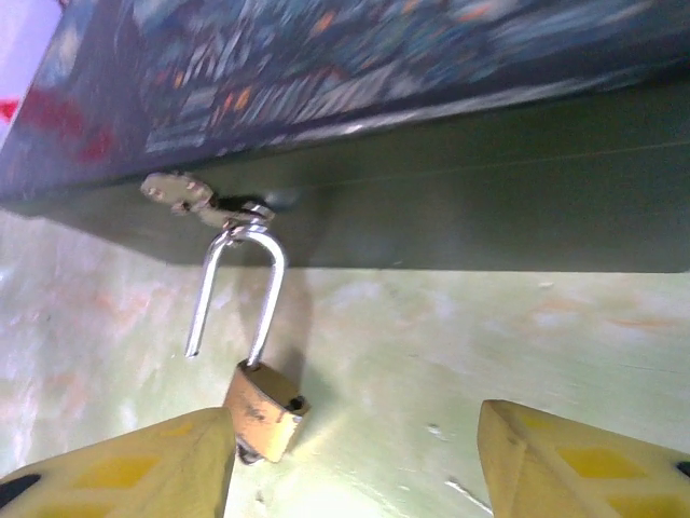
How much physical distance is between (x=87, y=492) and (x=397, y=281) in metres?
0.113

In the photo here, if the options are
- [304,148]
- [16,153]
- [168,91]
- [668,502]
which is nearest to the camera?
[668,502]

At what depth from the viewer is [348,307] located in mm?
162

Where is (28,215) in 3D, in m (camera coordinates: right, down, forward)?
(-0.127, -0.018, 0.164)

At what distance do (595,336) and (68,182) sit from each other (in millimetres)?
162

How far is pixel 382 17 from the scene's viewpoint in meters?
0.076

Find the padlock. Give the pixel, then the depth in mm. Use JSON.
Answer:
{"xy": [264, 410], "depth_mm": 143}

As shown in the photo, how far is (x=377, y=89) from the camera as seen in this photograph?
0.231ft

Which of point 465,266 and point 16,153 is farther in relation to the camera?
point 16,153

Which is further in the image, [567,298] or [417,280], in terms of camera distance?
[417,280]

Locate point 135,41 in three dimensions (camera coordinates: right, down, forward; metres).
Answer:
(-0.070, -0.071, 0.136)

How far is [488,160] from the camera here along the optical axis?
7.1 centimetres

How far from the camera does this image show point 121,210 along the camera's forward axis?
137mm

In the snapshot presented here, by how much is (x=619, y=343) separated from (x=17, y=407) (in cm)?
33.6

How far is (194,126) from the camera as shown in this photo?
0.098 meters

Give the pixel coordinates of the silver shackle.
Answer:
(270,302)

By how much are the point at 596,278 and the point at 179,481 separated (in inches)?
4.60

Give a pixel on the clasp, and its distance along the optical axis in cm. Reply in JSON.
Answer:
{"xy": [184, 194], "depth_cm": 10.8}

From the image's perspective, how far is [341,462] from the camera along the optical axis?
0.471 ft

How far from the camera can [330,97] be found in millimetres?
76
